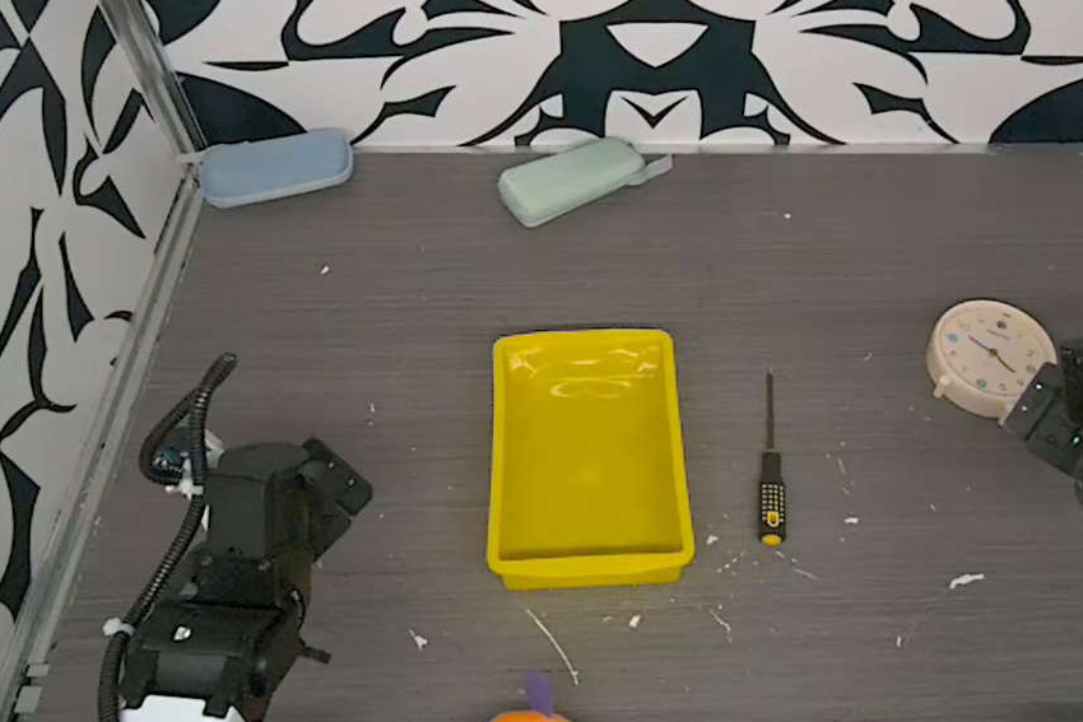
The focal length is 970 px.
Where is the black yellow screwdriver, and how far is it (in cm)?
(771, 493), 91.3 cm
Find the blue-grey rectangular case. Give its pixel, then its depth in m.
(251, 171), 1.190 m
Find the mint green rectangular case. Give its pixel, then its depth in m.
(537, 194), 1.164 m
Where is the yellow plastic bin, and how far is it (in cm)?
(588, 488), 93.8 cm
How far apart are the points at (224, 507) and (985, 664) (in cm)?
64.5
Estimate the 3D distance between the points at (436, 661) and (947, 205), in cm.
80.6
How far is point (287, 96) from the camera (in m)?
1.210
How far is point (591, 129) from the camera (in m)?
1.254
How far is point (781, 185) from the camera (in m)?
1.256
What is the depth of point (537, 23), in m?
1.143
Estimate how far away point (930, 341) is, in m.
1.022
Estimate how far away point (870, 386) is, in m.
1.014
